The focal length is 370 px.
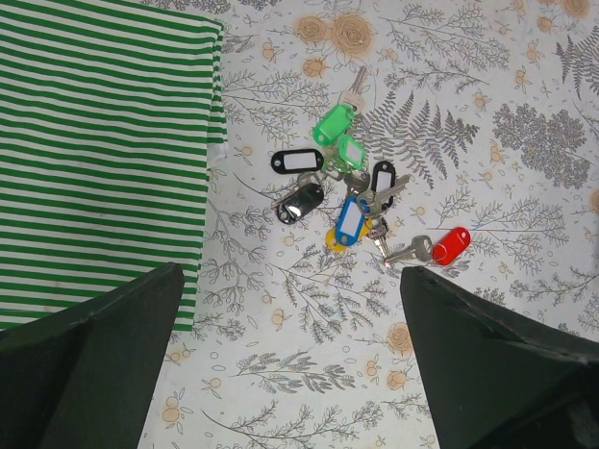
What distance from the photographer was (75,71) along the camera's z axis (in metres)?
0.303

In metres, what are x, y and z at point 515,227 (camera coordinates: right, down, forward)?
(0.226, 0.003, 0.387)

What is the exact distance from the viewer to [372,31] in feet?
1.235

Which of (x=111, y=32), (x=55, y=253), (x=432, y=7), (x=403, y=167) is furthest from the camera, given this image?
(x=432, y=7)

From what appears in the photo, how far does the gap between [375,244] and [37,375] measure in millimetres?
309

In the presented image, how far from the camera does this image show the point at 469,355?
94 millimetres

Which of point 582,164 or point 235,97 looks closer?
point 235,97

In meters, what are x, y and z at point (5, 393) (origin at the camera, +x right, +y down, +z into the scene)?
(-0.048, 0.028, 0.060)

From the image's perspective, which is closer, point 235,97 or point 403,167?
point 235,97

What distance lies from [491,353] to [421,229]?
29.2 centimetres

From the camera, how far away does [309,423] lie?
32.2 cm

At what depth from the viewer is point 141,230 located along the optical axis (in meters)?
0.302

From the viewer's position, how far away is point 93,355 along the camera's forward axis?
0.282ft

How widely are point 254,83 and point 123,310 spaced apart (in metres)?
0.289

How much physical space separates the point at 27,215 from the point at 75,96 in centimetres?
10.3

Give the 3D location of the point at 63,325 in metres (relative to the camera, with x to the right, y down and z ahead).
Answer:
(-0.053, 0.023, 0.082)

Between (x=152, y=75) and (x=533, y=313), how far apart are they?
42.9 cm

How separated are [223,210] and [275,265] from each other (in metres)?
0.067

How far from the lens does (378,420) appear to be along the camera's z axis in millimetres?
335

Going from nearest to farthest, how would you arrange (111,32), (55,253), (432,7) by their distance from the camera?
(55,253), (111,32), (432,7)

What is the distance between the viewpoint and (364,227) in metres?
0.350

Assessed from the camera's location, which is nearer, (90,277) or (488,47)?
(90,277)

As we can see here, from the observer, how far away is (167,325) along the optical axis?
134 millimetres
